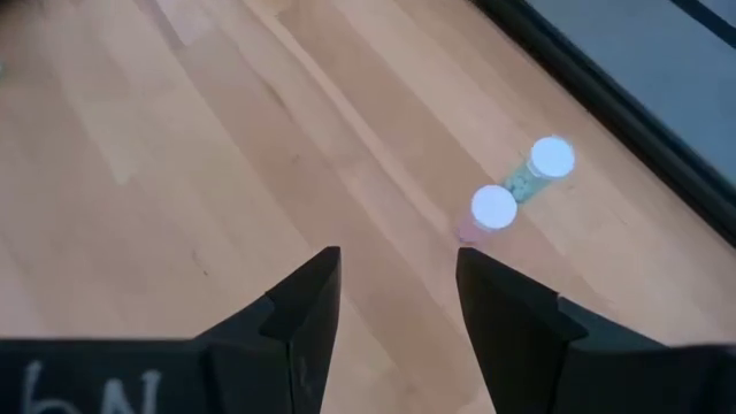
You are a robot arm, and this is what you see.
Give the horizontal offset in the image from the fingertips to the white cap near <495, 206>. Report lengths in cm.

6.4 centimetres right, approximately.

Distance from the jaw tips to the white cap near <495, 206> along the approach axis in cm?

Estimated 10.9 centimetres.

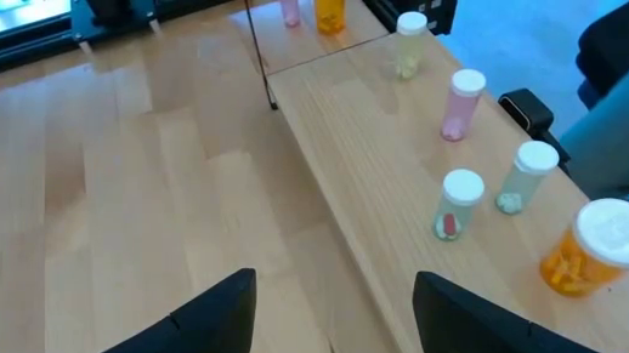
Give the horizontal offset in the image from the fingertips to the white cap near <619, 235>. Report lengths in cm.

17.8 centimetres right, approximately.

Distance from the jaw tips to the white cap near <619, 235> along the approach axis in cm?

Estimated 11.7 centimetres.

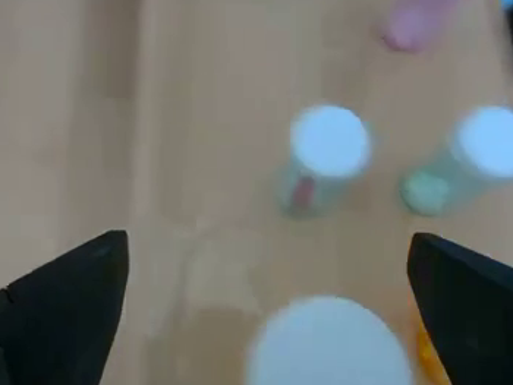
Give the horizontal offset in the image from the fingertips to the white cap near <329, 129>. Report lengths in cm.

2.5 centimetres right, approximately.

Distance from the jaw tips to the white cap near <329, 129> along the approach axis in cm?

Estimated 6.2 centimetres.

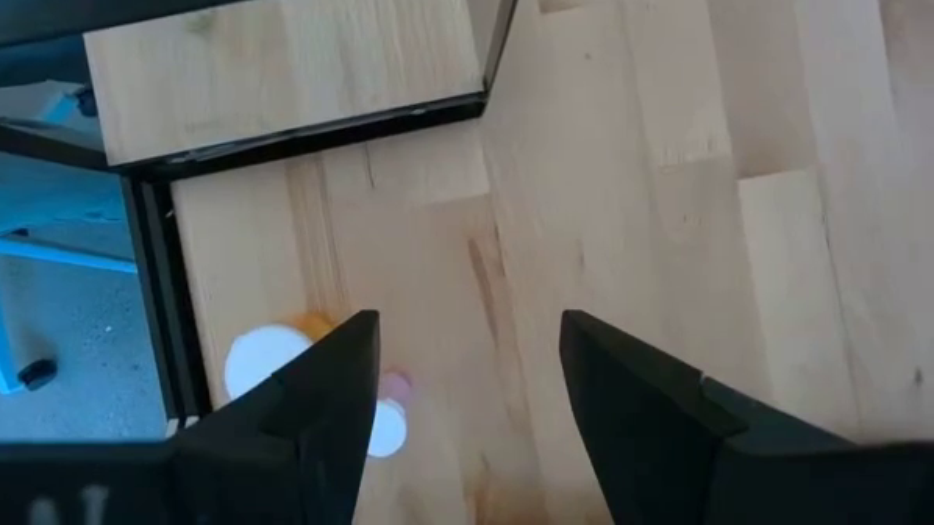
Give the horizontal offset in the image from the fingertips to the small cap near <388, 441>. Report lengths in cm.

3.4 centimetres left, approximately.

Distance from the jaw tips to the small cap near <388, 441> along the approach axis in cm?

Estimated 9.9 centimetres.

